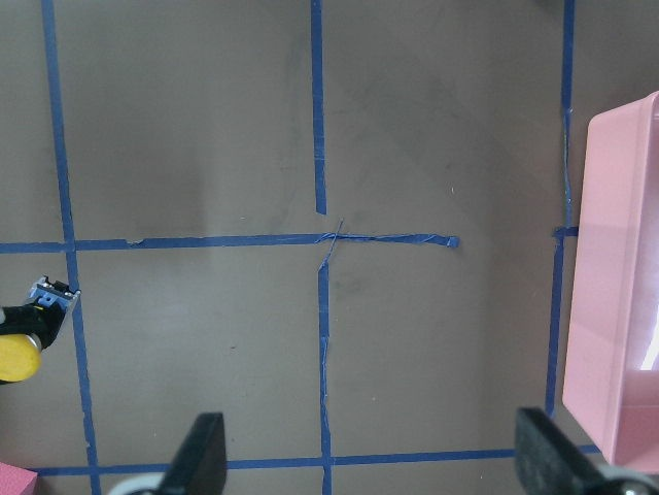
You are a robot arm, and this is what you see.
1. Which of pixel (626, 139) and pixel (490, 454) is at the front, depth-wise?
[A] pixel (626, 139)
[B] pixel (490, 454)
A
